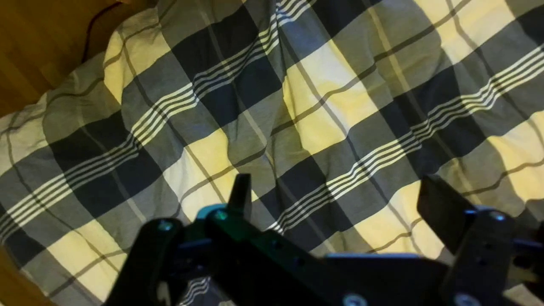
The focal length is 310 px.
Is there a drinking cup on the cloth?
No, there is no cup on the cloth.
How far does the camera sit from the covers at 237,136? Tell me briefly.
In camera coordinates, the covers at 237,136 has a depth of 531 mm.
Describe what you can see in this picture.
A rumpled plaid cloth in dark blue, grey and pale yellow fills most of the view. Part of a brown wooden surface with a thin dark cord shows at the top left. The black gripper reaches in from the bottom edge.
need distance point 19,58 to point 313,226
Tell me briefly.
Point 19,58 and point 313,226 are 1297 mm apart.
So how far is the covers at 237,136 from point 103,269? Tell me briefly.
The straight-line distance between the covers at 237,136 and point 103,269 is 369 mm.
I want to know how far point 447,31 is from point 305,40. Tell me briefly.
The direct distance between point 447,31 and point 305,40 works out to 223 mm.
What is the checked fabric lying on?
A brown wooden surface
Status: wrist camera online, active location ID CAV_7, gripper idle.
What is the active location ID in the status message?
CAV_7
